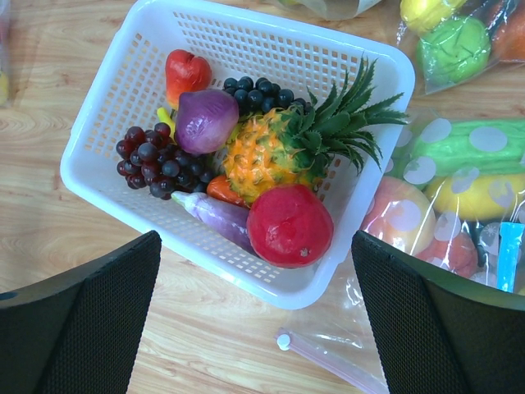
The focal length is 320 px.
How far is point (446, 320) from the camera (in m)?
0.07
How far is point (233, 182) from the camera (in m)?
0.34
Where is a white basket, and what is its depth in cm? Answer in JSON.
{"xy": [298, 55], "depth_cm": 35.1}
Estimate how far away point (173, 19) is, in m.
0.40
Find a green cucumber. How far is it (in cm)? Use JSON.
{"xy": [496, 155], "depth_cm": 25.0}
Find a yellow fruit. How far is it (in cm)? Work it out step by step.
Position in the image: (493, 196)
Edges: (474, 179), (476, 219)
Size in the image = √((476 - 474)² + (219 - 179)²) = 40 px
Physical size ≈ 3.4 cm
Distance = focal length · physical size / size in the image = 320 · 3.4 / 40 = 27.2 cm
